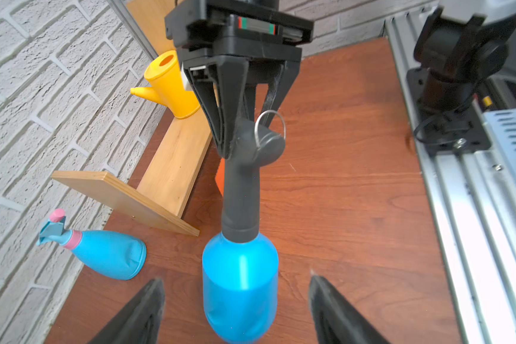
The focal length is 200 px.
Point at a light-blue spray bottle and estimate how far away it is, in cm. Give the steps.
Pixel: (111, 251)
Opposite edges: (43, 226), (143, 265)
Size in the image = √((143 - 43)² + (265 - 226)²) = 107 px
Actual size ≈ 18.8 cm
Distance = focal length × actual size / size in the image = 200 × 18.8 / 107 = 35.1 cm
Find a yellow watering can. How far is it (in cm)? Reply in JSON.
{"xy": [166, 92], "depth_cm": 46.9}
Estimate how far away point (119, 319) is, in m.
0.067
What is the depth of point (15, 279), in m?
0.427
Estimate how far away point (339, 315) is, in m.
0.070
